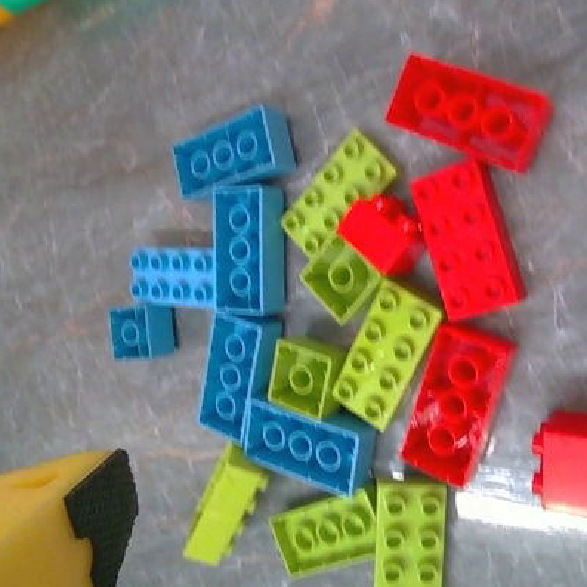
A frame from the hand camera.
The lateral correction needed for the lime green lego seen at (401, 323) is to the right.
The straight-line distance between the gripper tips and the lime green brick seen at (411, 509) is nineteen centimetres.
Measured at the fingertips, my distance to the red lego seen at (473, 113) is eighteen centimetres.
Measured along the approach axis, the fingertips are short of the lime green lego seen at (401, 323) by fifteen centimetres.
